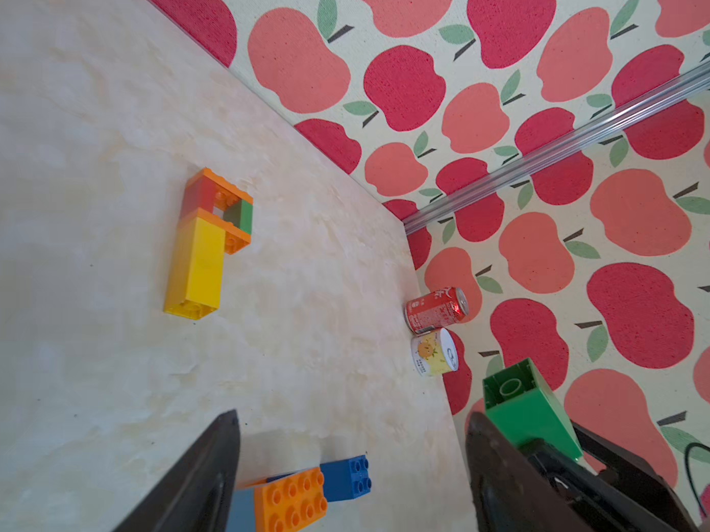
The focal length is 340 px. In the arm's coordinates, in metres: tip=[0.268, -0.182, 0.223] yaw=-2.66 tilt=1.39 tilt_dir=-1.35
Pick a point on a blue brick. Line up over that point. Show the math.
Blue brick: pixel (346, 478)
Where the gripper would land: (24, 509)
Error right in the picture ≈ 0.241 m
Error up in the picture ≈ 0.048 m
Picture right, in the arm's axes = (cos(yaw), sin(yaw)) = (cos(-2.66), sin(-2.66)) = (-0.886, -0.463)
Picture up, in the arm's axes = (-sin(yaw), cos(yaw)) = (0.463, -0.886)
Move = error right × picture right + error up × picture up = 0.241 × (-0.886, -0.463) + 0.048 × (0.463, -0.886) = (-0.191, -0.154) m
Target = tip + move = (0.268, -0.182) + (-0.191, -0.154) = (0.077, -0.336) m
Length of the move = √((-0.191)² + (-0.154)²) = 0.245 m
Lined up before the move (within 0.02 m)? 0.245 ≥ 0.02, so no
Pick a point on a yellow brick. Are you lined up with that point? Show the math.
Yellow brick: pixel (195, 266)
Where the gripper would land: (24, 509)
Error right in the picture ≈ 0.022 m
Error up in the picture ≈ 0.157 m
Picture right, in the arm's axes = (cos(yaw), sin(yaw)) = (cos(-2.66), sin(-2.66)) = (-0.886, -0.463)
Picture up, in the arm's axes = (-sin(yaw), cos(yaw)) = (0.463, -0.886)
Move = error right × picture right + error up × picture up = 0.022 × (-0.886, -0.463) + 0.157 × (0.463, -0.886) = (0.053, -0.149) m
Target = tip + move = (0.268, -0.182) + (0.053, -0.149) = (0.321, -0.331) m
Length of the move = √(0.053² + (-0.149)²) = 0.158 m
Lined up (within 0.02 m)? 0.158 ≥ 0.02, so no
